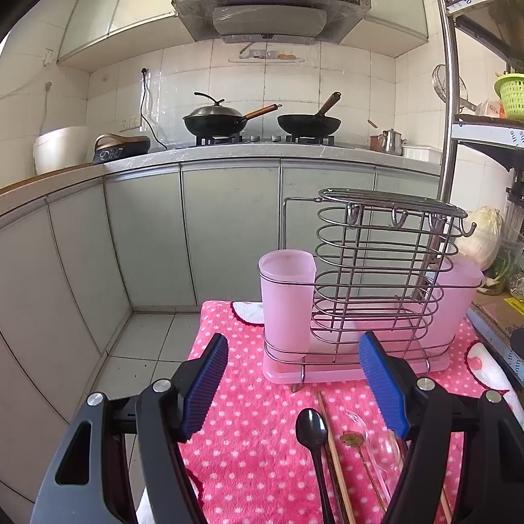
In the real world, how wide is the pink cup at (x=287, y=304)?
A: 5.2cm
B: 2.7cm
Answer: A
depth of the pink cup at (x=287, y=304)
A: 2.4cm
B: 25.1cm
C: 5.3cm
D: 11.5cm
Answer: B
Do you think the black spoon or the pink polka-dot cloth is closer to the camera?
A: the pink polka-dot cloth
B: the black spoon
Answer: A
